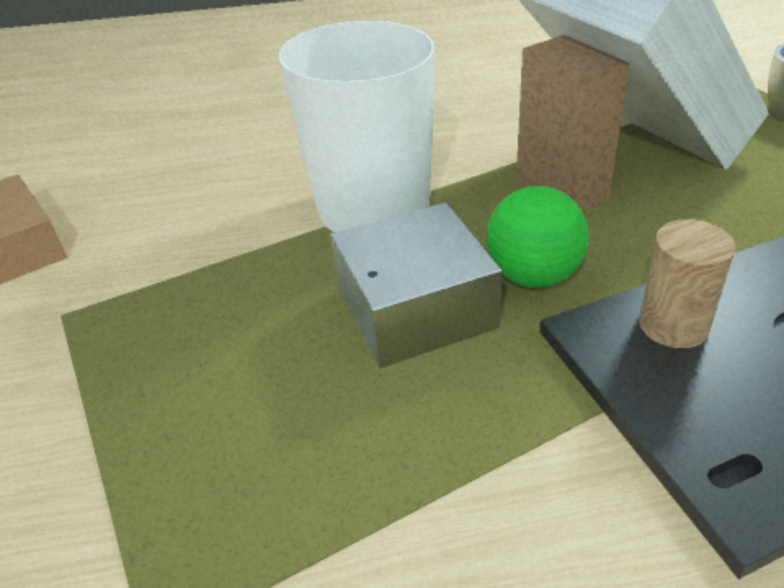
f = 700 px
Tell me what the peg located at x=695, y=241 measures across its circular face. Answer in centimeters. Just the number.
3.6
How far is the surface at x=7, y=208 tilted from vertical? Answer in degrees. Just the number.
90
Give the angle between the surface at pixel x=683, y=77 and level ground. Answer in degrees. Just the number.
90
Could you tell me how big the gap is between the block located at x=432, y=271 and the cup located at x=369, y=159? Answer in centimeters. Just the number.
3.2
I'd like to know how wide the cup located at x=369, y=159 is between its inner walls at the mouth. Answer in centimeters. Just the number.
8.6
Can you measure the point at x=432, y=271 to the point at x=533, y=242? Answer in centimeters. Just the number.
5.6
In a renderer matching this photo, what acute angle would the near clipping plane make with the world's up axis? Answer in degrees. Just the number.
41
